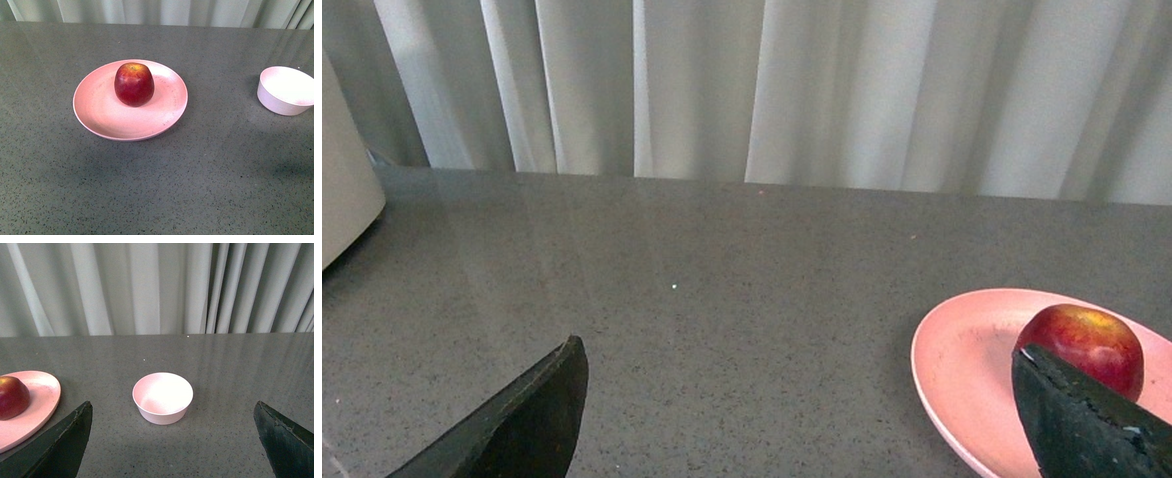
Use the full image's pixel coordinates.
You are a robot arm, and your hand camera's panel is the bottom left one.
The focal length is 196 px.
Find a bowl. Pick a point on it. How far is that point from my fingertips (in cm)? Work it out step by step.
Where the fingertips would meet: pixel (172, 406), depth ≈ 10.0 cm
Bowl: pixel (163, 397), depth ≈ 44.4 cm
Forward = object depth − fingertip depth = 44.4 − 10.0 = 34.4 cm
Right of the fingertips ≈ 0.6 cm
Down from the fingertips ≈ 5.6 cm
Distance = √(forward² + right² + down²) = √(34.4² + 0.6² + 5.6²) = 34.9 cm
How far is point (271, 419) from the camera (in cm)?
8.5
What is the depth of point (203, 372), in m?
0.529
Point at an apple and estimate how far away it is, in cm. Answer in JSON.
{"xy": [12, 397], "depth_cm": 37.6}
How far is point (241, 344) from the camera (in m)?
0.673
